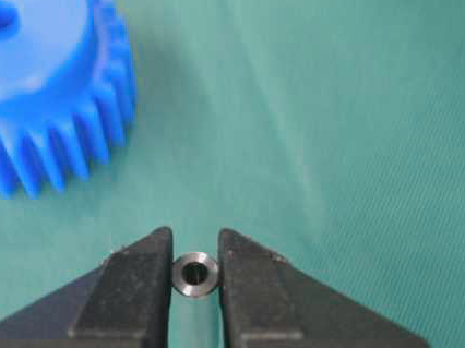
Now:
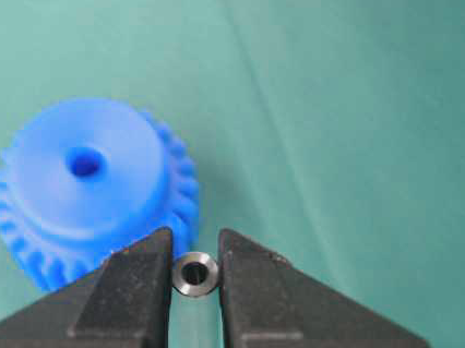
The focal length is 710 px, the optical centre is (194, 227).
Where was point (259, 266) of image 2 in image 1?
on the gripper
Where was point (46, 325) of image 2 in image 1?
on the gripper
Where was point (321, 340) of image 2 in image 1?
on the gripper
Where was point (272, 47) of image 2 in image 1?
out of view
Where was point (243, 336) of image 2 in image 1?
on the gripper
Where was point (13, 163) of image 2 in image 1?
out of view
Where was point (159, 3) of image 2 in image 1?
out of view
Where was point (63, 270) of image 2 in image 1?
out of view
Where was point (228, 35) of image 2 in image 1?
out of view
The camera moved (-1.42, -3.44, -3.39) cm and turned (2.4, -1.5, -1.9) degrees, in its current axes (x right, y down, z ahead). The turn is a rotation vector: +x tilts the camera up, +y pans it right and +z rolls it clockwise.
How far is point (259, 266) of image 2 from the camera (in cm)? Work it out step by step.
Match in image 1: it moves with the camera, so can't triangulate
Depth by eye ≈ 12.6 cm
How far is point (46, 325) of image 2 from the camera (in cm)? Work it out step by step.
Match in image 1: it moves with the camera, so can't triangulate
Depth by eye ≈ 9.8 cm
